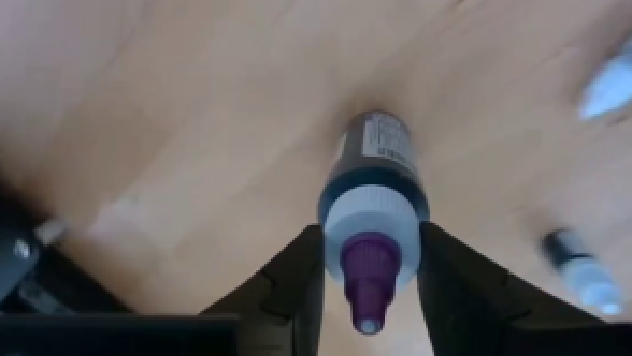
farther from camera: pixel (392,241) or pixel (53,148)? pixel (53,148)
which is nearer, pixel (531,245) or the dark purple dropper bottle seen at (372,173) the dark purple dropper bottle seen at (372,173)
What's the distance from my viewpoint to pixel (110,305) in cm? around 25.0 centimeters
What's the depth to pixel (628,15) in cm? around 16.3 centimeters
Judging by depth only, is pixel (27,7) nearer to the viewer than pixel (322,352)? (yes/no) yes
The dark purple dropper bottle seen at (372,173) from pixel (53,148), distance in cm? around 19.9 centimeters
